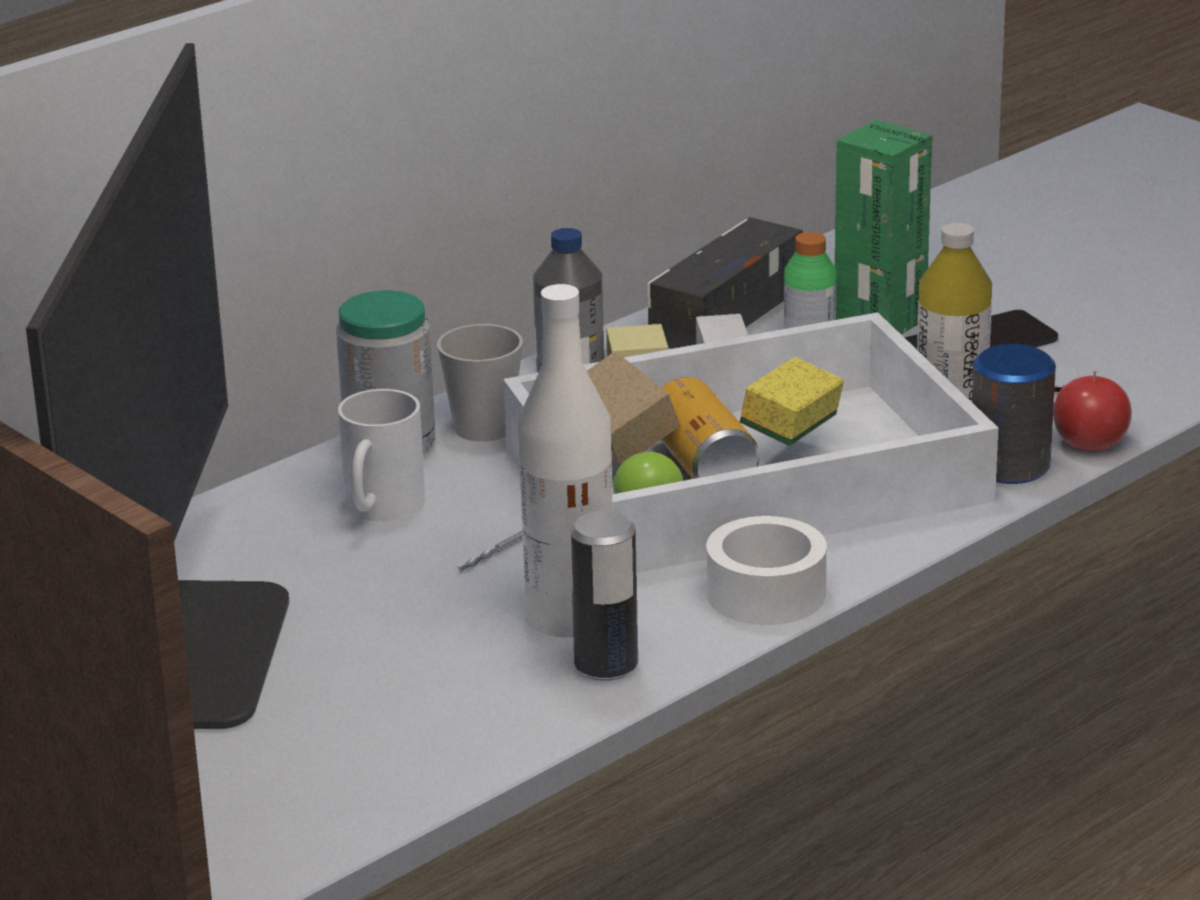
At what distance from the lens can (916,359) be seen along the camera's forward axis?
8.913ft

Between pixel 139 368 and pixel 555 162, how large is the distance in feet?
3.191

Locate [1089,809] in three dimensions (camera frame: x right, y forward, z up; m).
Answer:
(0.550, 3.268, -0.404)

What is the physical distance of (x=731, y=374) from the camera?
276.8cm

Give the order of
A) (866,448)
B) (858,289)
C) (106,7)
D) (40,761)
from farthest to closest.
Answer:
(106,7)
(858,289)
(866,448)
(40,761)

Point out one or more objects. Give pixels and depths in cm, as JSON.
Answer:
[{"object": "can", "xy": [1017, 407], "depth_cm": 261.3}]

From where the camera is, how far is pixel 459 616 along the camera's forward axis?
247.1 cm

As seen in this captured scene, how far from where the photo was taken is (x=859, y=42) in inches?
135.52

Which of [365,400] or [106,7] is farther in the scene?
[106,7]

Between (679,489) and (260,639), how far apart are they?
381mm

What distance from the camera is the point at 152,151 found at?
2312mm

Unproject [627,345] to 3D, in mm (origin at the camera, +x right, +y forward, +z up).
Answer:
(27, 2845, 102)

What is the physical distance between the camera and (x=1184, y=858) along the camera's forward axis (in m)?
3.182

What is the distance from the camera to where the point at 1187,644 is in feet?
11.716

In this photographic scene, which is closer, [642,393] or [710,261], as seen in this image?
[642,393]

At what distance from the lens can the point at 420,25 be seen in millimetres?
2964

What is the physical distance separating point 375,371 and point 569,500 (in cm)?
36.1

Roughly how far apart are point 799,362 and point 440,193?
546 mm
